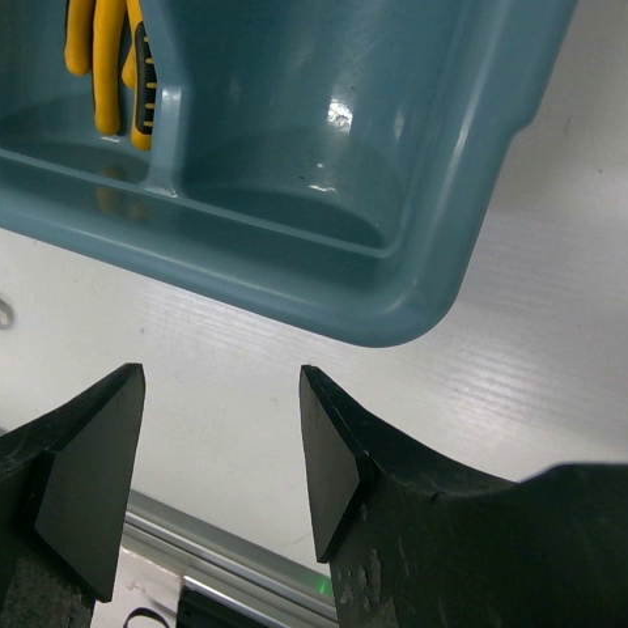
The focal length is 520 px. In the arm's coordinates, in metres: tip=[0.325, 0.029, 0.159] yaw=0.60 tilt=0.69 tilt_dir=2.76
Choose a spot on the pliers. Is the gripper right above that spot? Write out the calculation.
Pliers: pixel (94, 20)
Where the gripper would land: (283, 321)
Gap right in the picture ≈ -0.133 m
Gap up in the picture ≈ 0.125 m
Picture right, in the arm's axes = (cos(yaw), sin(yaw)) = (cos(0.60), sin(0.60)) = (0.825, 0.565)
Picture up, in the arm's axes = (-sin(yaw), cos(yaw)) = (-0.565, 0.825)
Move = gap right · picture right + gap up · picture up = -0.133 · (0.825, 0.565) + 0.125 · (-0.565, 0.825) = (-0.180, 0.028) m
Goal = tip + move = (0.325, 0.029) + (-0.180, 0.028) = (0.145, 0.057) m
Length of the move = √((-0.180)² + 0.028²) = 0.182 m
Lined up (within 0.02 m)? 0.182 ≥ 0.02, so no
